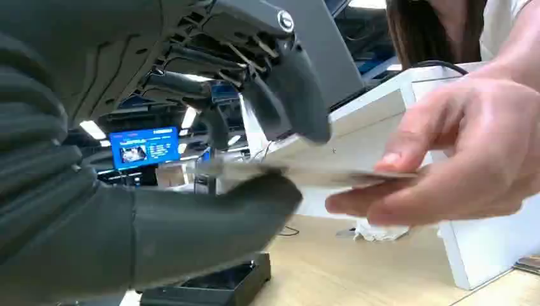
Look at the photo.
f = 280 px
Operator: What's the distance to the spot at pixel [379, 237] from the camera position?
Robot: Around 48.8 centimeters.
